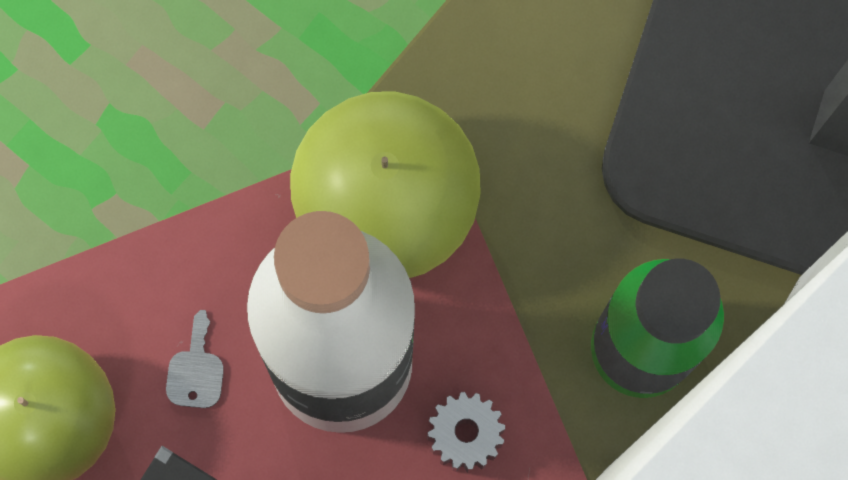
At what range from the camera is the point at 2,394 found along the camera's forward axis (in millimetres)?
808

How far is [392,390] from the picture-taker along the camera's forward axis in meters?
0.80

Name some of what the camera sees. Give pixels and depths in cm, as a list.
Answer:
- bottle (657,327): 75.4 cm

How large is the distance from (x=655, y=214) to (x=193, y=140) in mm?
718

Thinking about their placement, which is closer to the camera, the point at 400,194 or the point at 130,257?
the point at 400,194

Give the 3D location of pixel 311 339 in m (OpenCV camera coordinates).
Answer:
(-0.038, 0.034, 0.697)

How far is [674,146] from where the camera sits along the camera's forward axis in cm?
88.1

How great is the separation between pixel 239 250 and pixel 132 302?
0.05 meters

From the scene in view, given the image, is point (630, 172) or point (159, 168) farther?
point (159, 168)

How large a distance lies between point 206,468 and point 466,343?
0.12 m

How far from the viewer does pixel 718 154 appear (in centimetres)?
88.0

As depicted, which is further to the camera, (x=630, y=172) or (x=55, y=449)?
(x=630, y=172)

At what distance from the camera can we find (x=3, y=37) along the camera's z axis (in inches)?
61.03

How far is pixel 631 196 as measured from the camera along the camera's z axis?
0.88 metres

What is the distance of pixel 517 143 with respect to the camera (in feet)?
2.92

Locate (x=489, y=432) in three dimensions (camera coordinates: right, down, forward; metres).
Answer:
(0.027, 0.080, 0.846)

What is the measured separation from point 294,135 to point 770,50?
0.69m

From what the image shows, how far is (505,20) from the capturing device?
2.959 ft
